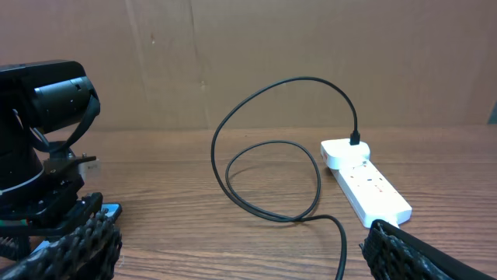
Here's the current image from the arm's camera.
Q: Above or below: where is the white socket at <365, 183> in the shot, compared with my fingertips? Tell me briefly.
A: In the shot, the white socket at <365, 183> is above the fingertips.
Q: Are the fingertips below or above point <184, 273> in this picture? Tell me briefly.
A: The fingertips appear above point <184, 273> in the picture.
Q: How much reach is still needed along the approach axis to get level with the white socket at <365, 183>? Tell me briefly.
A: Around 237 mm forward.
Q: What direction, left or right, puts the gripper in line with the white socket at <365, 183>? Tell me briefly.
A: Right, judging by the image.
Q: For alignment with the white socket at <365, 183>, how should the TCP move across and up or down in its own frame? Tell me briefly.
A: Move 173 mm right and 140 mm down.
